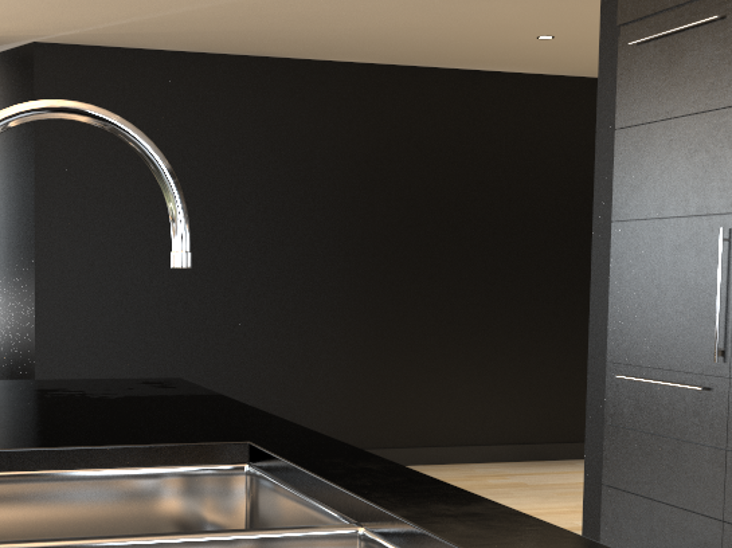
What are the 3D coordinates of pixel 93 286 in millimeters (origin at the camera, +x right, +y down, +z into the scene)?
(-1731, 76, 7434)

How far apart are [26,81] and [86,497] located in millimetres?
6182

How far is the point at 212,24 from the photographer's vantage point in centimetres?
688

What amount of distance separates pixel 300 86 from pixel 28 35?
1.80 m

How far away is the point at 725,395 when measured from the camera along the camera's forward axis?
3.96 meters

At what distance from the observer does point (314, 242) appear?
798 cm

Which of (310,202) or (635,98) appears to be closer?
(635,98)

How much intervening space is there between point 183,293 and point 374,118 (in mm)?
1761

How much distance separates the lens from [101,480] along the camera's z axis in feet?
5.39

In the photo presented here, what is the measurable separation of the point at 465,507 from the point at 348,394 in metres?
6.83

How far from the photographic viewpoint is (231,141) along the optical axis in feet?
25.5

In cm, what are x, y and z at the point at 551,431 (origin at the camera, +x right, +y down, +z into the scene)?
(133, 114, 865)

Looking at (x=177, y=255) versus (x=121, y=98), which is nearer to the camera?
(x=177, y=255)

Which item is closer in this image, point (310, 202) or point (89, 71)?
point (89, 71)

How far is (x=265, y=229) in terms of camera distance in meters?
7.85

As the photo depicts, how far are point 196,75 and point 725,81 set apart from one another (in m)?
4.34

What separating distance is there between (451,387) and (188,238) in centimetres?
722

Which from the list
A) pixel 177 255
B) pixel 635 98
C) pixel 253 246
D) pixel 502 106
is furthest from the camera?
pixel 502 106

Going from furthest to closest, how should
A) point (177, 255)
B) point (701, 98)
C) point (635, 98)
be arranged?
point (635, 98)
point (701, 98)
point (177, 255)

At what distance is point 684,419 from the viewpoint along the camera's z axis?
4152 mm

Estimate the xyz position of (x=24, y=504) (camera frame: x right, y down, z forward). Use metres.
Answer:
(-0.48, 0.32, 1.60)

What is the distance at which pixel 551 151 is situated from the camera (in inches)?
340

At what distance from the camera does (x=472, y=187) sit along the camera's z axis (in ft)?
27.6
